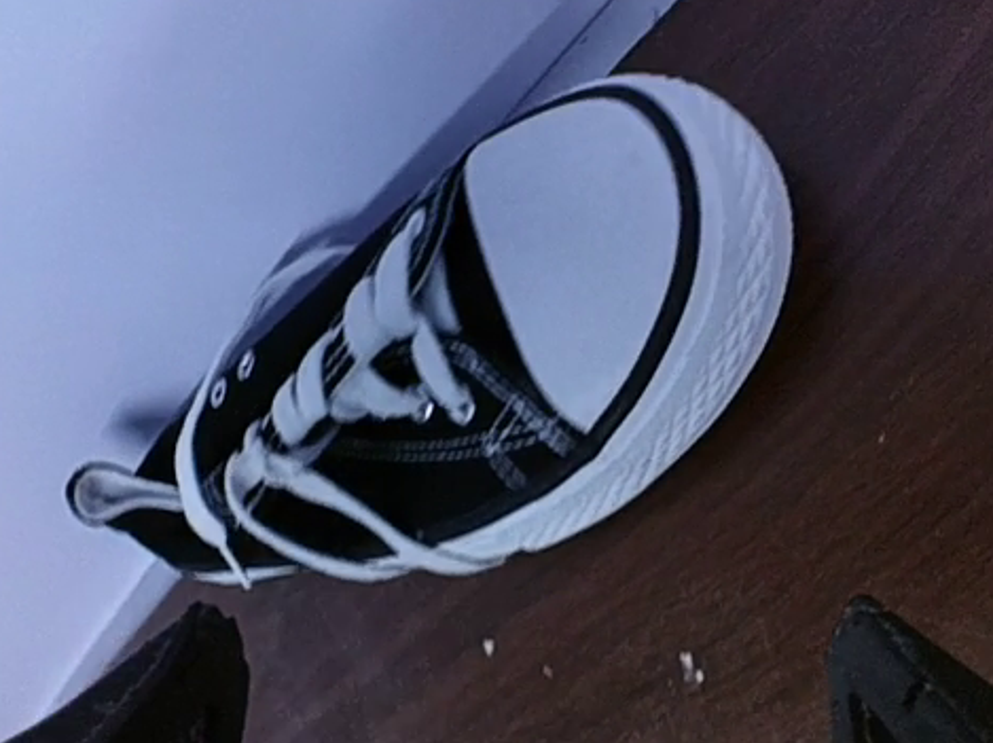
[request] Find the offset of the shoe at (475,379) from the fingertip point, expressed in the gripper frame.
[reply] left by 0.4 inches, up by 0.3 inches, forward by 2.4 inches
